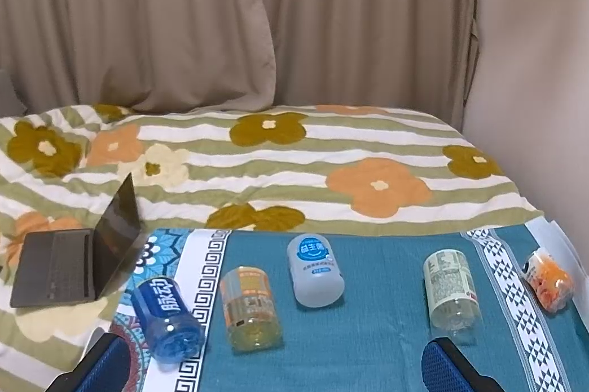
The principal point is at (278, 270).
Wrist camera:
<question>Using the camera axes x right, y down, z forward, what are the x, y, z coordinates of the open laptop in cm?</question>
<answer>(-49.8, 5.2, 75.7)</answer>
